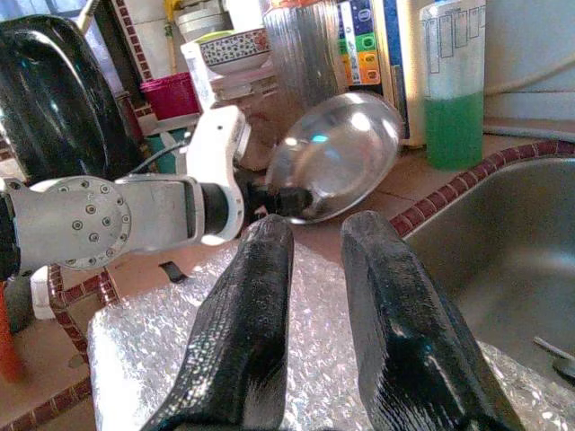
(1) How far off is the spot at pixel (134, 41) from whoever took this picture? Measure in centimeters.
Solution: 84.2 cm.
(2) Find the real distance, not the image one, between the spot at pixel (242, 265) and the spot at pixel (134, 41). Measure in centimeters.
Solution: 94.1 cm.
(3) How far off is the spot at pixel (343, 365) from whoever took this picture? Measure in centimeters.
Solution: 19.5 cm.
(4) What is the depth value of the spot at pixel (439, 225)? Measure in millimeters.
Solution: 361 mm.
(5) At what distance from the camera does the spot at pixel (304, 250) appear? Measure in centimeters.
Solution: 31.2 cm.
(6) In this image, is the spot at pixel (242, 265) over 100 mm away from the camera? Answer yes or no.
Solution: No.
